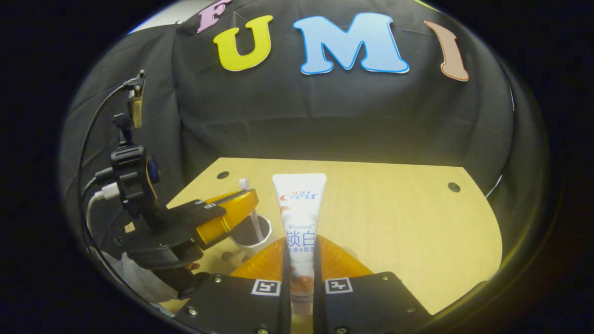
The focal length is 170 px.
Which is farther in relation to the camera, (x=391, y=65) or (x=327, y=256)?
(x=391, y=65)

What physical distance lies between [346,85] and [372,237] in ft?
1.63

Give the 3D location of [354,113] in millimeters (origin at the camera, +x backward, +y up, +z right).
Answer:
(-490, 204, 190)

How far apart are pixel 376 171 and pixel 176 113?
104.6 cm

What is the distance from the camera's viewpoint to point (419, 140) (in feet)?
1.42

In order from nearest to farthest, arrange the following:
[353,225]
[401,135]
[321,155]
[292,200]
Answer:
[292,200]
[353,225]
[401,135]
[321,155]

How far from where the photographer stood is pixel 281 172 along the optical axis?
0.56 meters

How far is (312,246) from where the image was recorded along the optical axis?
0.378 feet

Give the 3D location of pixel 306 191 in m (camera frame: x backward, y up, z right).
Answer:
(-0.121, -0.021, 0.007)

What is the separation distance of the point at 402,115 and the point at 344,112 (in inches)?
7.83

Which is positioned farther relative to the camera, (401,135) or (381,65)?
(401,135)

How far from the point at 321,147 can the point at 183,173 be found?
78.7cm

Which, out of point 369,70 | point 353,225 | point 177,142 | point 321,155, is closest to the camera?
point 353,225

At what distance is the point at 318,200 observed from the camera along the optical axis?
11.9 centimetres

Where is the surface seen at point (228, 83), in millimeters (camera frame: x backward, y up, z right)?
(-581, 418, -306)

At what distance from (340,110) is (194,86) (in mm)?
732

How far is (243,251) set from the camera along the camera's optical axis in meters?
0.21

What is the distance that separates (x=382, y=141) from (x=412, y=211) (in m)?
0.29

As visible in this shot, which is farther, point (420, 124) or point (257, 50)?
point (257, 50)

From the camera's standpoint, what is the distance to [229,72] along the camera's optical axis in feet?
1.81

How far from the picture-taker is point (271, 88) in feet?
1.81

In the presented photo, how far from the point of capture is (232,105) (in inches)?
24.85

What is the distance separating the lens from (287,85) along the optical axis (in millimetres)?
528
